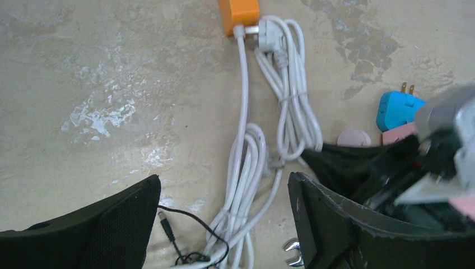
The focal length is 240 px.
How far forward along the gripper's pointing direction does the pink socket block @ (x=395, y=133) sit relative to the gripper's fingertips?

Looks like 12.5 cm.

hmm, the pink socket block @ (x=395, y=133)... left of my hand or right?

Going by the photo, right.

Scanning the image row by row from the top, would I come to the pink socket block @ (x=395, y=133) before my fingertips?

Yes.

